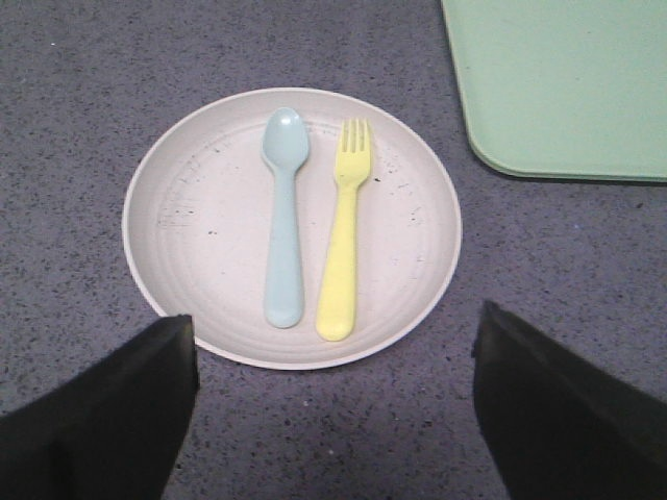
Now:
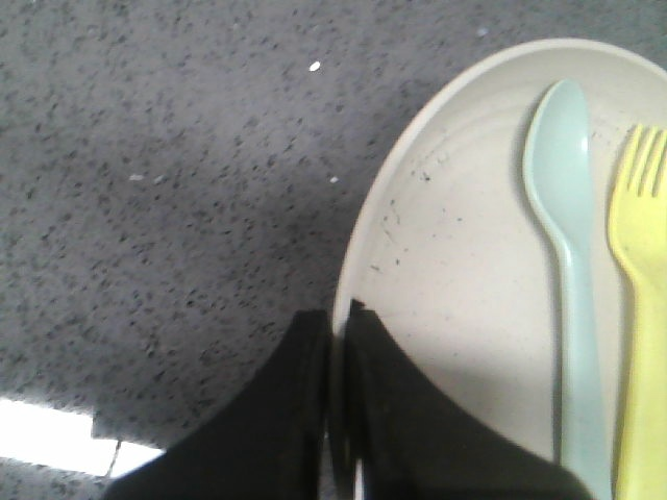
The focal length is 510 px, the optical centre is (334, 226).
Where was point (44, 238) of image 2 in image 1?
[82, 197]
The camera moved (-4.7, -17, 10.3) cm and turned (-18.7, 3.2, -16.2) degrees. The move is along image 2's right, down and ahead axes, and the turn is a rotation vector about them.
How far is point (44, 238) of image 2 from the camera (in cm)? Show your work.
In image 1: (82, 197)
Lens distortion: small
Without the rotation = (82, 197) rotated by (18.7, -3.2, 16.2) degrees = (63, -68)
Disparity in y = -68 - 238 = -306 px
Pixels from centre = -68 - 226 = -294 px
Depth = (focal length · move down - pixels from centre · move ahead) / disparity = (510 · (-17) - (-294) · 10.3) / (-306) = (-8670 - (-3028.2)) / (-306) = -5641.8 / (-306) = 18.4 cm
